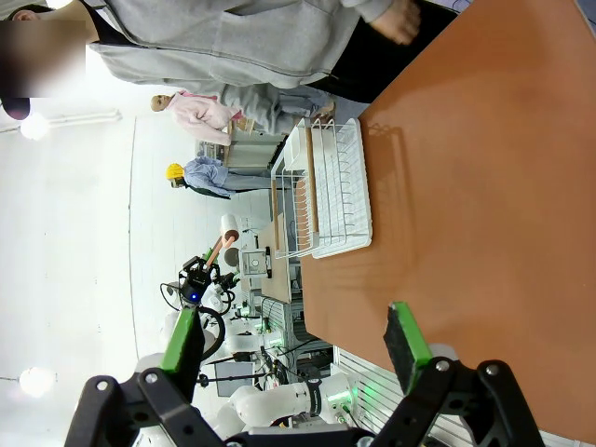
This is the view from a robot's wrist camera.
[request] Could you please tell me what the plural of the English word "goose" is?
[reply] The plural of "goose" is "geese".
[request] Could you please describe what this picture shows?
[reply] It is a sideways view of a bright workspace with a white wire dish rack on an orange-brown table, a person in a grey hoodie close by, two other figures and white robotic equipment in the background, and black and green gripper jaws at the edge.
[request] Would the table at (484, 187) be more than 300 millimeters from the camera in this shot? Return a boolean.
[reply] True
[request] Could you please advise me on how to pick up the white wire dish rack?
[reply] Hold it firmly by its sturdy rim and lift it slowly while keeping it level, so that nothing inside tips out.
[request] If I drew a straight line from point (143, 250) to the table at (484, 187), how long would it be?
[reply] 3795 millimeters.
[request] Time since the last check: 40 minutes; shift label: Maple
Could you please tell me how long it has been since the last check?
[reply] It has been 40 minutes since the last check.
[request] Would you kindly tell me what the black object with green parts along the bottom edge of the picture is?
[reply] It is a gripper, with its two jaws reaching into the view.
